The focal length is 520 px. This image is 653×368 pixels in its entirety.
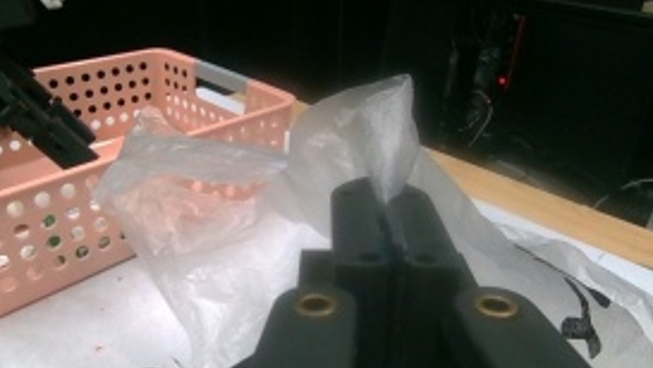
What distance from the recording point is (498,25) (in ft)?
6.314

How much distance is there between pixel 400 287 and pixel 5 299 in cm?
30.5

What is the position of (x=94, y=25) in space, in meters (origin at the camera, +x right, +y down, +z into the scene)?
(-0.541, -0.370, 1.234)

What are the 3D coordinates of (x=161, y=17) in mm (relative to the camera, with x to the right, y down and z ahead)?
(-434, -436, 1392)

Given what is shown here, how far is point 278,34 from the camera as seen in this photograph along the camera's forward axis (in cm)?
154.1

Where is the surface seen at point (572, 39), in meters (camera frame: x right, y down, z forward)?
(0.823, -0.482, 1.741)

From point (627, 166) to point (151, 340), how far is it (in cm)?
171.0

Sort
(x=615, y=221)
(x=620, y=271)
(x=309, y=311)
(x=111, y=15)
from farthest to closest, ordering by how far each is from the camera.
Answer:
(x=111, y=15) > (x=615, y=221) > (x=620, y=271) > (x=309, y=311)

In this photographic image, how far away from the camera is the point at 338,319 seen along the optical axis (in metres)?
0.068

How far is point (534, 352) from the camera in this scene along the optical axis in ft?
0.200

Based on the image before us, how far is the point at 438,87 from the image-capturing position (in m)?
1.659

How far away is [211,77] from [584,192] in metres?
1.598

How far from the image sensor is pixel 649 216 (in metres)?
1.579

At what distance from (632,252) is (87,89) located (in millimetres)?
502

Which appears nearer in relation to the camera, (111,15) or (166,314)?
(166,314)

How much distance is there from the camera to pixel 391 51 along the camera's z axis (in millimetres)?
1467

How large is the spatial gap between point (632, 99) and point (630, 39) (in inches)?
7.07

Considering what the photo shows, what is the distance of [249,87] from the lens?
452mm

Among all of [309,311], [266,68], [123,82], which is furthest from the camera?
[266,68]

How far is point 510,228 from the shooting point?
0.411m

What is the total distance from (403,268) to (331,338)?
0.065 feet

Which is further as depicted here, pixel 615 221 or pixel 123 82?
pixel 123 82

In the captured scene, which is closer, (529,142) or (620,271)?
(620,271)
